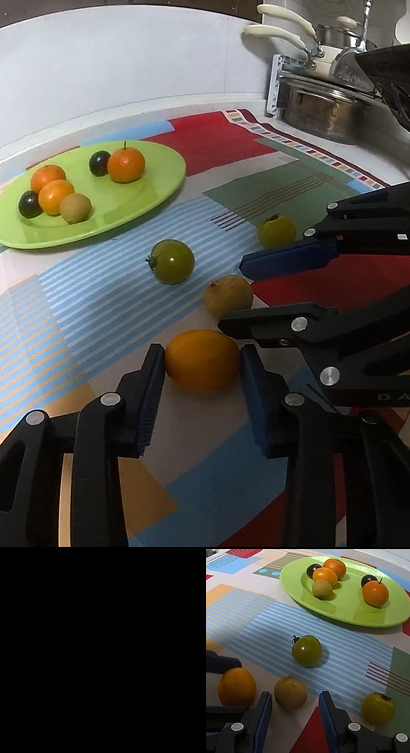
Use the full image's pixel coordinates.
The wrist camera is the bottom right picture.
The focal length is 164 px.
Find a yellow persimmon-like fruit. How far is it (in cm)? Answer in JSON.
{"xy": [378, 709], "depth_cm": 10.7}
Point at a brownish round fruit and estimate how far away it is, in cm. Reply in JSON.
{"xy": [291, 692], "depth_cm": 11.5}
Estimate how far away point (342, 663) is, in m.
0.158
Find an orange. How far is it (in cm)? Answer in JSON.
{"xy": [236, 687], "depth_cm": 11.2}
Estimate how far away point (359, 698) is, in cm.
13.5
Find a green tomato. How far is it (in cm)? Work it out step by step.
Location: (306, 651)
Edge pixels: (306, 635), (306, 667)
Span in the image = 667 - 635 = 32 px
Actual span ~ 2.9 cm
Distance from the camera = focal length * actual span / span in the image = 164 * 2.9 / 32 = 14.9 cm
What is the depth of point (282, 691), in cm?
11.7
